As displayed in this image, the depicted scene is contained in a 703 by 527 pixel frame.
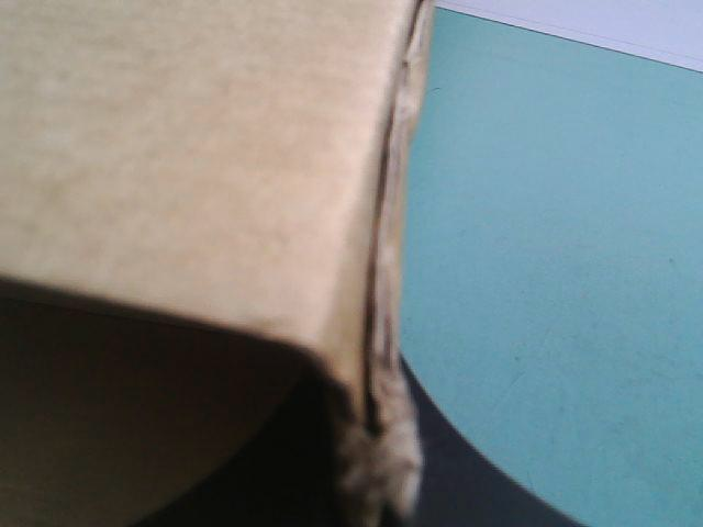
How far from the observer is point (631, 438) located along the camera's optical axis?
237mm

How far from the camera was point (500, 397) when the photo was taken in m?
0.244

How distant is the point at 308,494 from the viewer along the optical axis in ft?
0.215

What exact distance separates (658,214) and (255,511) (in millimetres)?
333

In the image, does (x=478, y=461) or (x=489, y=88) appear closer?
(x=478, y=461)

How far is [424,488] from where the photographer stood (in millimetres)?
68

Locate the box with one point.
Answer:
(199,144)

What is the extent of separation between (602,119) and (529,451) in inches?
9.96

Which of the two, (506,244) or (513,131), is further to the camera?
(513,131)

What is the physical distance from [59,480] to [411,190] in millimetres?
222

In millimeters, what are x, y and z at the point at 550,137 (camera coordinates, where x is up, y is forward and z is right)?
(67, 366, 135)

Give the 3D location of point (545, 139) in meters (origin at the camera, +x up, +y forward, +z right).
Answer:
(0.066, 0.364, 0.130)

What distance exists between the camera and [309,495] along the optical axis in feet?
0.214

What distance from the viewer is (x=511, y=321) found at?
270 millimetres

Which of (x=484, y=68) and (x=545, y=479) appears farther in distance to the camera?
(x=484, y=68)

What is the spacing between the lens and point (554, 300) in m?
0.281

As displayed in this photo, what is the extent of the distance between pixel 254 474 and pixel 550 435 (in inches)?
7.84

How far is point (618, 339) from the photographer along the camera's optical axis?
0.883 feet
